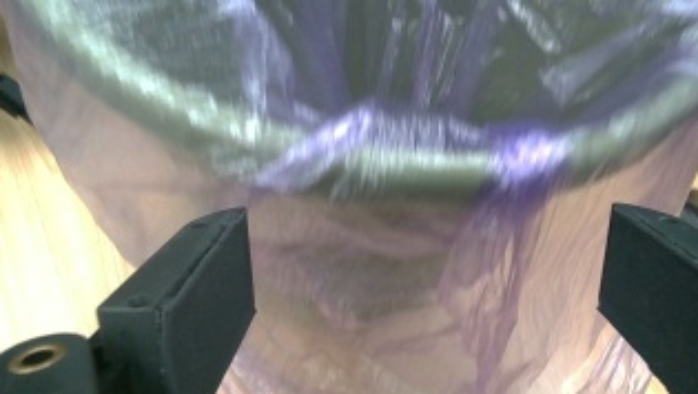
**Estimate the distance between the camera and the bin at pixel (382,151). Use centimeters. Leave out the unit.**
9.9

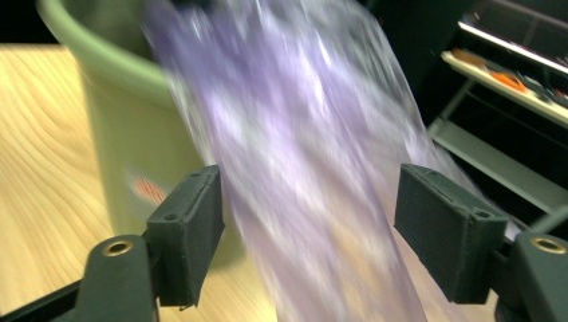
**Estimate the distance between the camera and the table at pixel (40,167). Use centimeters. Leave out the unit.**
30.2

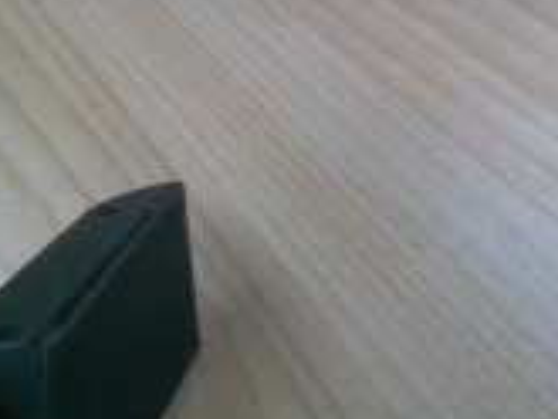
**Estimate the distance between the camera and the spot at pixel (214,295). Use centimeters. Leave out the unit.**
10.7

